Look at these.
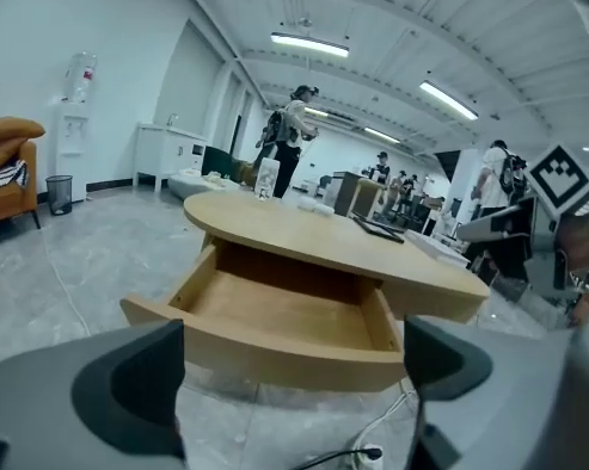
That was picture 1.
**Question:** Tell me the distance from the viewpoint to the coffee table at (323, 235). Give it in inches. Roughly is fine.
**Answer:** 17

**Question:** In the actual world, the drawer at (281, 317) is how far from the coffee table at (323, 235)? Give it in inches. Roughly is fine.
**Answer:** 9

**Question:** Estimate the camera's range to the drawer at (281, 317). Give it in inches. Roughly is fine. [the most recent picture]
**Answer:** 12

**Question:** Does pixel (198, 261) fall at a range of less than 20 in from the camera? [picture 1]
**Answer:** yes

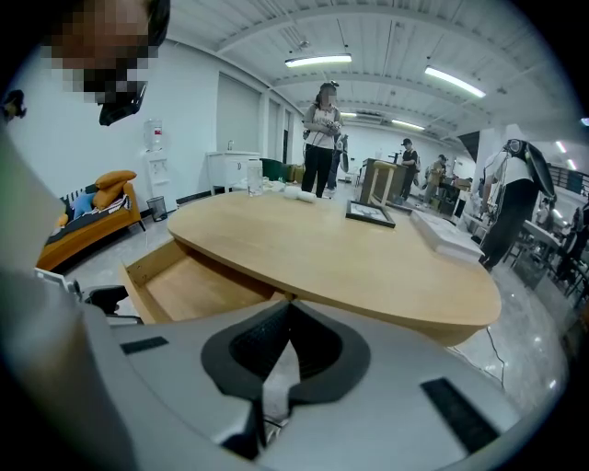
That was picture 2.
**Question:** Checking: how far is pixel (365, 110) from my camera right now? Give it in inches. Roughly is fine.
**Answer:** 138

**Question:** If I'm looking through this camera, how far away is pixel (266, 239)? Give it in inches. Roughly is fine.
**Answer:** 10

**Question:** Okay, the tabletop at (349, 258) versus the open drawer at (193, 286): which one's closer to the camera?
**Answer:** tabletop

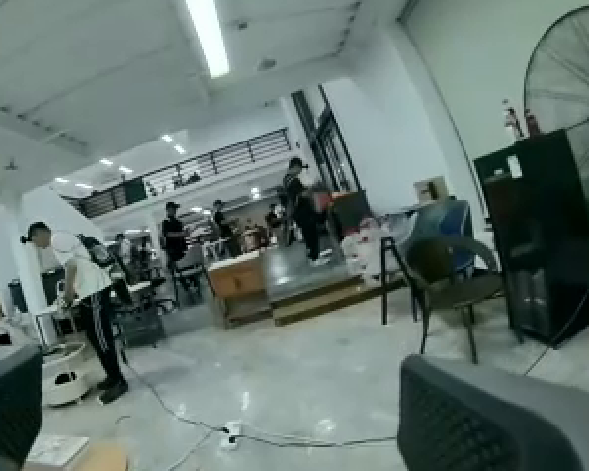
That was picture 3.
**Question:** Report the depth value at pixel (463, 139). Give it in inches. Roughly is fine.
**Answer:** 107

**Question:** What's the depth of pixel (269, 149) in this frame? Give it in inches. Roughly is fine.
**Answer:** 180

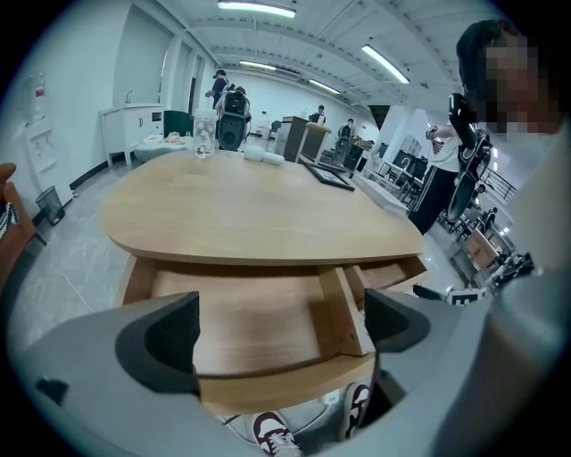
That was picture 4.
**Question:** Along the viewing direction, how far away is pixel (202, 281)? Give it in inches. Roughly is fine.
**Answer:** 8

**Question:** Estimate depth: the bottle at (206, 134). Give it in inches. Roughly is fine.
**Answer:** 12

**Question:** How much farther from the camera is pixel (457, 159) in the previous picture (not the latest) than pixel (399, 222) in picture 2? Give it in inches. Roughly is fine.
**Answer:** 93

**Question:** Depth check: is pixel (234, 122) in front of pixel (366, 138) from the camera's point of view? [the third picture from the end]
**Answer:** yes

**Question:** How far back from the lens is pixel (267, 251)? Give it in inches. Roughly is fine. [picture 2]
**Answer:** 9

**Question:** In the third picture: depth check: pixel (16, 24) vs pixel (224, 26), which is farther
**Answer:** pixel (224, 26)

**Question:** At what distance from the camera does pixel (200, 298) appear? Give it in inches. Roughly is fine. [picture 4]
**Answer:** 7

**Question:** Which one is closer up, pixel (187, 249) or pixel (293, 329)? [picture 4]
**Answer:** pixel (187, 249)

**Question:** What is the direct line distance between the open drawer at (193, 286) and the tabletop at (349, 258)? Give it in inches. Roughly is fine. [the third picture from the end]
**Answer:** 13

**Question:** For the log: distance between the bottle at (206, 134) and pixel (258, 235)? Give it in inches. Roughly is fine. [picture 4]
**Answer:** 15

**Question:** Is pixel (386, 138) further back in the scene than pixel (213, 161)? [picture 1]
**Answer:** yes

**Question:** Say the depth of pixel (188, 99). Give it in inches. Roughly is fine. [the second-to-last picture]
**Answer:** 134

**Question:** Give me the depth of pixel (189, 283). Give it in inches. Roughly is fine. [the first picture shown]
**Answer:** 9

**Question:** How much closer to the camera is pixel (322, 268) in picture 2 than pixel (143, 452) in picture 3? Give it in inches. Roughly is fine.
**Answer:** 46

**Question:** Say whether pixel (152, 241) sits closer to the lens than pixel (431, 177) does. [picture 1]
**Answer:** yes

